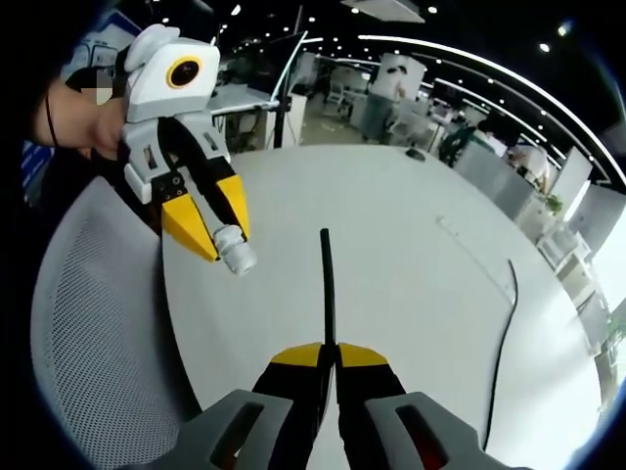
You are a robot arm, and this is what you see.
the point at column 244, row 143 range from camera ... 223 cm
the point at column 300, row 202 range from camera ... 41 cm
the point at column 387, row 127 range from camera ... 302 cm
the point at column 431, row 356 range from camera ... 23 cm
